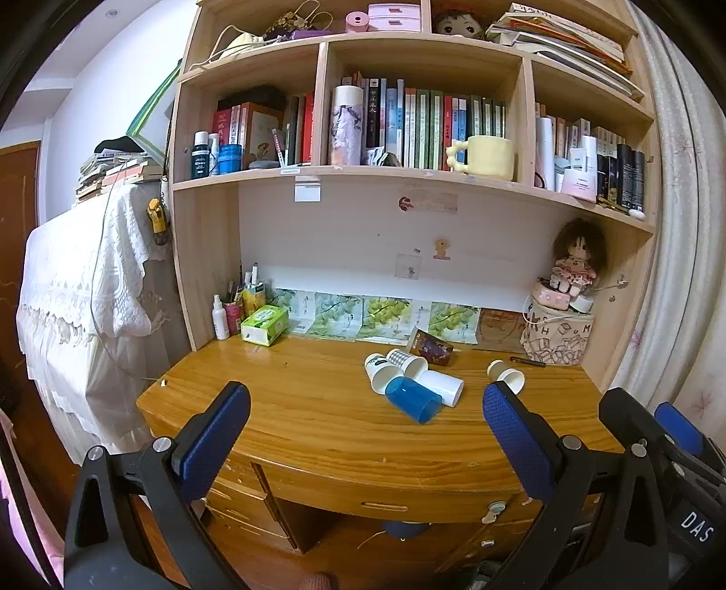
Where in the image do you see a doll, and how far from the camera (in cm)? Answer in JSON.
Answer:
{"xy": [576, 265], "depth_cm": 60.5}

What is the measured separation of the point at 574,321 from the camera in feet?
1.996

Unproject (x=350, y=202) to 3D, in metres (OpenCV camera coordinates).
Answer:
(-0.039, -0.286, 0.756)

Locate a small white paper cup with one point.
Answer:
(506,375)

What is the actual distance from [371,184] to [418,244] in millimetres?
214

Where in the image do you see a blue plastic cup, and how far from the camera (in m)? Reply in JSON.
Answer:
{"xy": [413, 400], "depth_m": 0.492}

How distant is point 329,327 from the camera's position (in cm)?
85.3

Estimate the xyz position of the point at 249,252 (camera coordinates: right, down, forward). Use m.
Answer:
(-0.378, -0.167, 0.862)

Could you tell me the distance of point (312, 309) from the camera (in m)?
0.892

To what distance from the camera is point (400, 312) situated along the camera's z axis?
84.4 cm

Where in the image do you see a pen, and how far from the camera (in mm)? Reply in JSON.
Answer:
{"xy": [528, 361], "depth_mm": 677}

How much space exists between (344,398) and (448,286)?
447 millimetres

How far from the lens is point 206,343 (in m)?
0.716

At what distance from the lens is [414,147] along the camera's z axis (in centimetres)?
53.6

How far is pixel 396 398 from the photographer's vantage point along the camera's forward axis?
514mm

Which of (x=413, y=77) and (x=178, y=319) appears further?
(x=178, y=319)

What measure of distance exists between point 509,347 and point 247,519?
94.5 centimetres

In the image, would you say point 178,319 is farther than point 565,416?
Yes

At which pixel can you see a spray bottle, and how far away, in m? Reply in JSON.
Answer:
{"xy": [220, 317], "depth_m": 0.724}

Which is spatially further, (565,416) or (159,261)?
(159,261)

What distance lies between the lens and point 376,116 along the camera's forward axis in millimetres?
513

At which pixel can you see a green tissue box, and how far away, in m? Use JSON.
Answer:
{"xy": [264, 325], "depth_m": 0.722}

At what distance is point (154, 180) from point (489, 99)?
81.4 cm
